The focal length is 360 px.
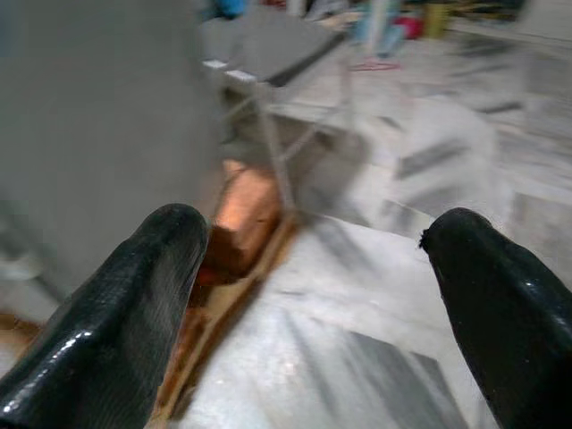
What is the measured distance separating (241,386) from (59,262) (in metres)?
0.48

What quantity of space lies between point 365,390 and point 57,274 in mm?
619

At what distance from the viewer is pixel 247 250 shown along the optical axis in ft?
2.83

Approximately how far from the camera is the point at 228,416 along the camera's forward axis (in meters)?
0.73

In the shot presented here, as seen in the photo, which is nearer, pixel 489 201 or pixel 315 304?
pixel 315 304

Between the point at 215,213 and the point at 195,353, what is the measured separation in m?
0.30

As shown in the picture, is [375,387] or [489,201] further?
[489,201]

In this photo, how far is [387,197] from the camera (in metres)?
1.12

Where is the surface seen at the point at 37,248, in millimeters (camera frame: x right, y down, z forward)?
(-274, 43, 408)

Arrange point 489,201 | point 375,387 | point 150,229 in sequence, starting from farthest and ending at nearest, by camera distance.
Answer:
1. point 489,201
2. point 375,387
3. point 150,229

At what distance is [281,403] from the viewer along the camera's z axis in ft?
2.44

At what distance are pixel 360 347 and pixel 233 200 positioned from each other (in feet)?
1.44

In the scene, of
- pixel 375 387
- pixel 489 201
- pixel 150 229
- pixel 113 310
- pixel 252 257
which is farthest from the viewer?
pixel 489 201

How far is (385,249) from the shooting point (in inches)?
38.74

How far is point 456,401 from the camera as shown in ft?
2.42

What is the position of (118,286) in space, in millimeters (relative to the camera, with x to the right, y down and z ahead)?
(-29, 13, 64)

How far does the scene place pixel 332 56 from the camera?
94.4 centimetres

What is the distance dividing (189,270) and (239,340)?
0.79 meters

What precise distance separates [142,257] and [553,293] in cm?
7.5

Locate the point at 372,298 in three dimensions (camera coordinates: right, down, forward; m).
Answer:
(0.216, 0.215, 0.891)

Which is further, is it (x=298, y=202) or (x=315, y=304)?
(x=298, y=202)

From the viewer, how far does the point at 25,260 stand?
1.335ft

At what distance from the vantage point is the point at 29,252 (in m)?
0.41
